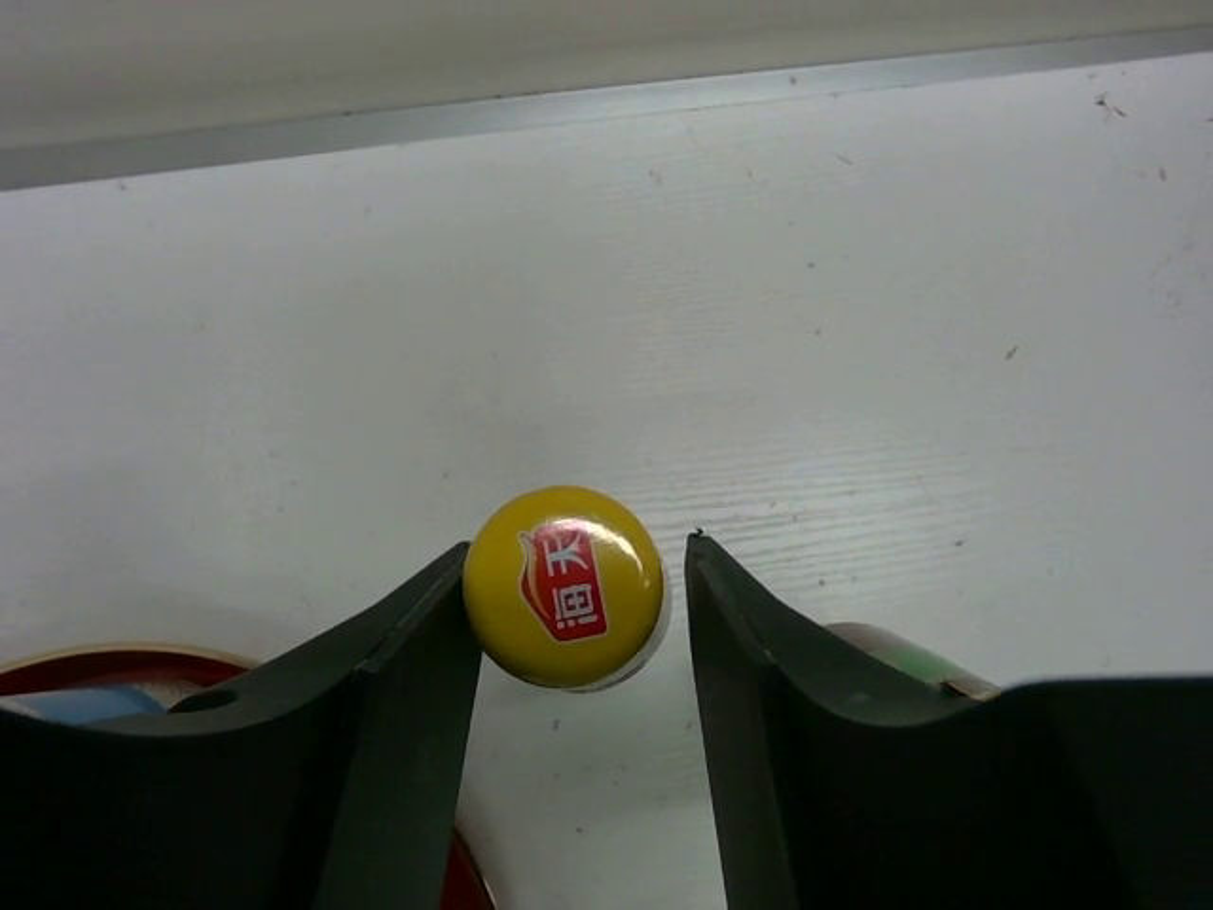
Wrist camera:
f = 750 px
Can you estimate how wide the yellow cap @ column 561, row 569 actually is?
About 3.3 cm, judging by the image.

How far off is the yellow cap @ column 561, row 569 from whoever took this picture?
It's about 12.0 cm away.

